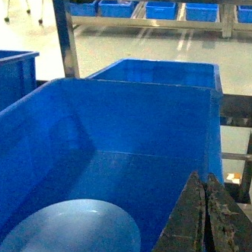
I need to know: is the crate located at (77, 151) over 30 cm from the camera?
Yes.
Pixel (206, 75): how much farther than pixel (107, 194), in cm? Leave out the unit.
44.6
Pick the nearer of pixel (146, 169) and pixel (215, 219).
pixel (215, 219)
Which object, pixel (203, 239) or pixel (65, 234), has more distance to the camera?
pixel (65, 234)
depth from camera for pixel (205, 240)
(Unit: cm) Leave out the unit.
8.9
